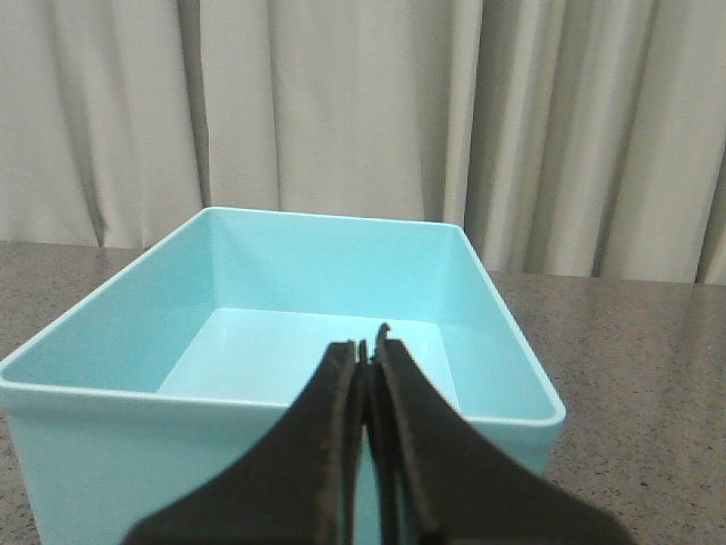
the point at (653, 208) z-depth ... 27.9 inches.
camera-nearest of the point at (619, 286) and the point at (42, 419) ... The point at (42, 419).
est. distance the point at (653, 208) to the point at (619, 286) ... 4.4 inches.
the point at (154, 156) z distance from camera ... 26.1 inches.
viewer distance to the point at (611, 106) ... 26.3 inches.
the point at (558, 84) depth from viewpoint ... 27.3 inches.
